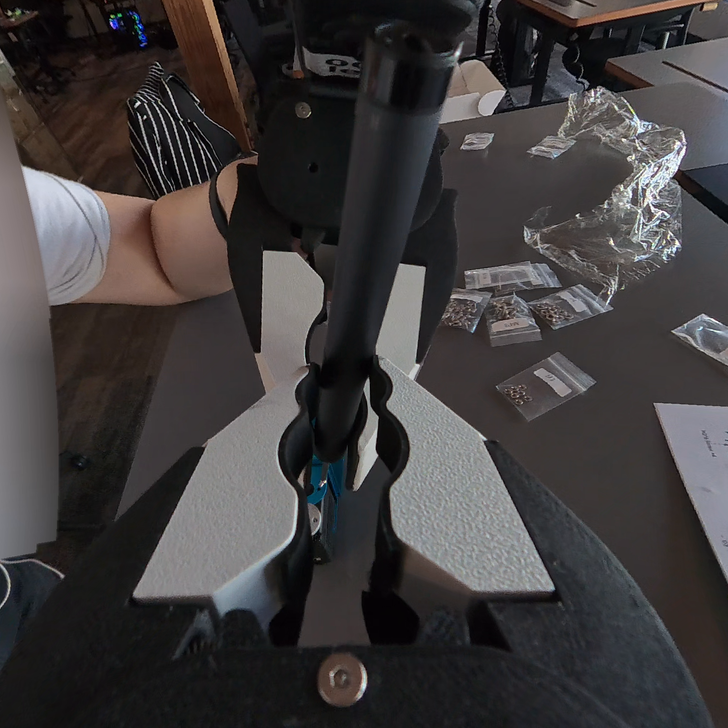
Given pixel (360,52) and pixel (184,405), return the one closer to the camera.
Measured from the camera, the closer of pixel (360,52) and pixel (184,405) is pixel (360,52).

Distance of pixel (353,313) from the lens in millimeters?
The picture puts pixel (353,313) at a depth of 116mm.

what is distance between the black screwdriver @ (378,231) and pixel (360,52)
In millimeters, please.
The direct distance between the black screwdriver @ (378,231) and pixel (360,52) works out to 49mm.

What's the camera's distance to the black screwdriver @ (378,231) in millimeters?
The camera is separated from the black screwdriver @ (378,231) by 98mm.

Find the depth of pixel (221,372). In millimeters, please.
Pixel (221,372) sits 371mm from the camera.

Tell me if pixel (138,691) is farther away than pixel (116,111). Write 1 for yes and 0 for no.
0

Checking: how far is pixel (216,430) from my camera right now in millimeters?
Relative to the camera, pixel (216,430) sits at a depth of 325mm.

